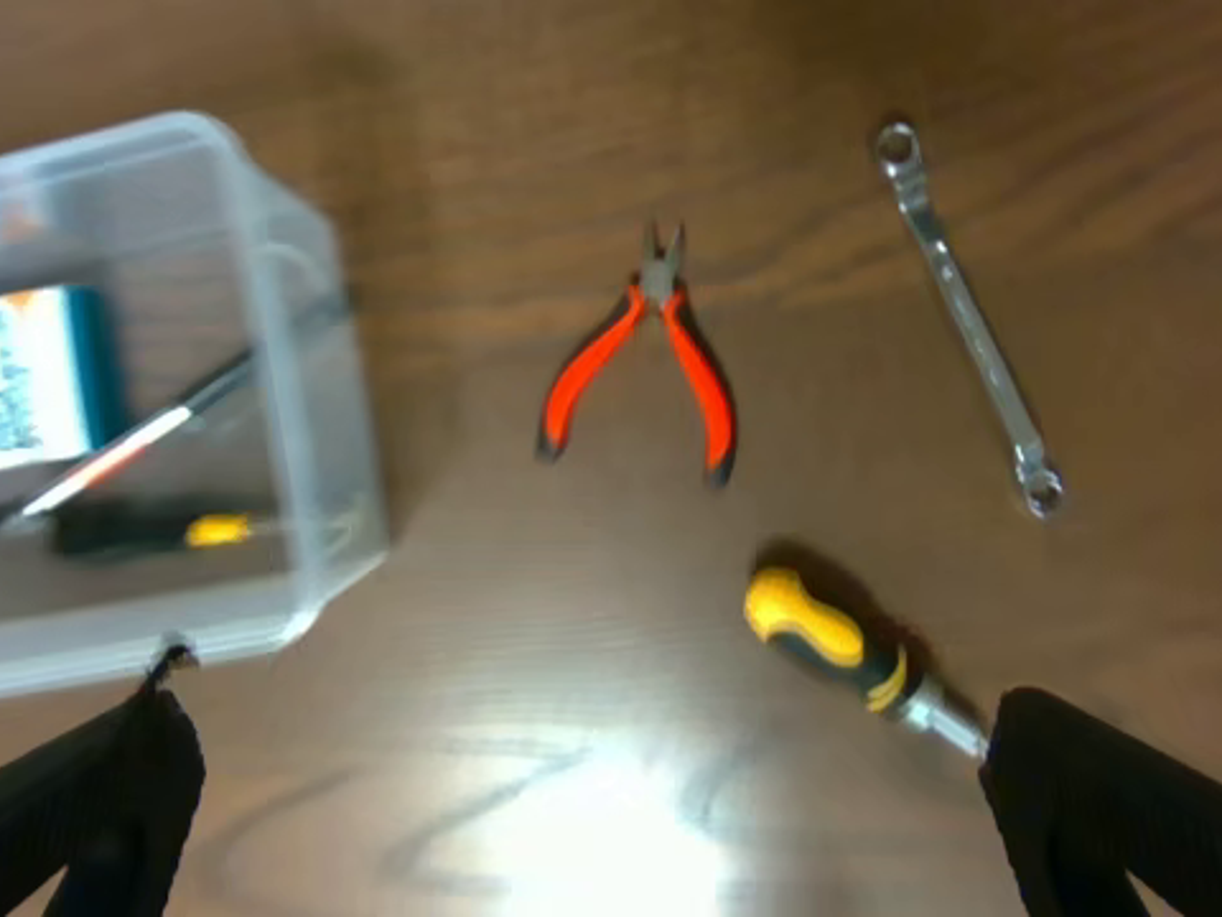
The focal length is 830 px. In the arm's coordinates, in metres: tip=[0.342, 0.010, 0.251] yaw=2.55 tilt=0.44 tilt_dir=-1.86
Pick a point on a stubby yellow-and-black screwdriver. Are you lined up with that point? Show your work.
Stubby yellow-and-black screwdriver: at (838, 640)
Where the gripper would land: (675, 532)
Gap right in the picture: about 0.064 m
Gap up in the picture: about -0.038 m
Picture right, in the arm's axes = (cos(yaw), sin(yaw)) = (cos(2.55), sin(2.55)) = (-0.830, 0.558)
Picture up, in the arm's axes = (-sin(yaw), cos(yaw)) = (-0.558, -0.830)
Move = gap right * picture right + gap up * picture up = 0.064 * (-0.830, 0.558) + (-0.038) * (-0.558, -0.830) = (-0.032, 0.067) m
Goal = tip + move = (0.342, 0.010) + (-0.032, 0.067) = (0.310, 0.077) m
Length of the move = sqrt((-0.032)^2 + 0.067^2) = 0.074 m
Lined up (within 0.02 m)? 0.074 >= 0.02, so no
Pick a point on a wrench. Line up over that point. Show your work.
Wrench: at (894, 141)
Where the gripper would land: (675, 532)
Gap right in the picture: about 0.088 m
Gap up in the picture: about 0.161 m
Picture right, in the arm's axes = (cos(yaw), sin(yaw)) = (cos(2.55), sin(2.55)) = (-0.830, 0.558)
Picture up, in the arm's axes = (-sin(yaw), cos(yaw)) = (-0.558, -0.830)
Move = gap right * picture right + gap up * picture up = 0.088 * (-0.830, 0.558) + 0.161 * (-0.558, -0.830) = (-0.163, -0.085) m
Goal = tip + move = (0.342, 0.010) + (-0.163, -0.085) = (0.179, -0.075) m
Length of the move = sqrt((-0.163)^2 + (-0.085)^2) = 0.184 m
Lined up to begin with (within 0.02 m)? 0.184 >= 0.02, so no
